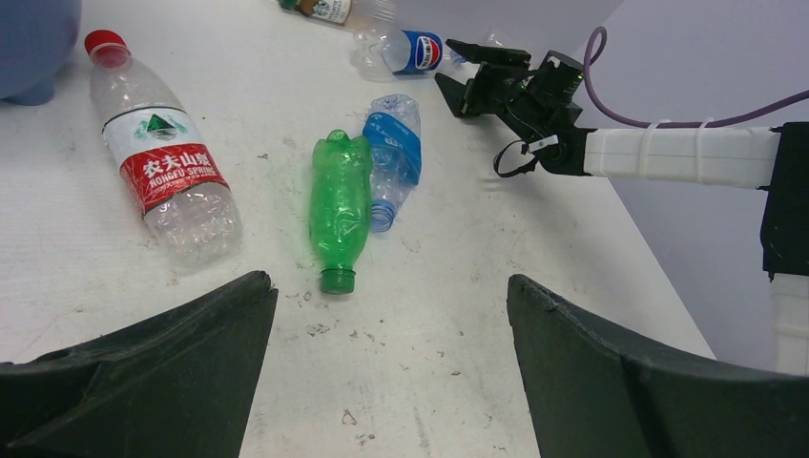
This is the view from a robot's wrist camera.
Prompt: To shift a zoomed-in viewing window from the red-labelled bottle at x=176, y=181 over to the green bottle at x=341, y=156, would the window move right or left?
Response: right

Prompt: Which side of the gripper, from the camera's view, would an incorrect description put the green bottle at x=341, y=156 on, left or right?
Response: right

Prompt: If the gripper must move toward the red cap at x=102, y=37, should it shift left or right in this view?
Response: left

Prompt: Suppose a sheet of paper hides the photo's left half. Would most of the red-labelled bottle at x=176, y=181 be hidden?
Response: yes

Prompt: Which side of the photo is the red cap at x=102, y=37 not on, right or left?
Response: right

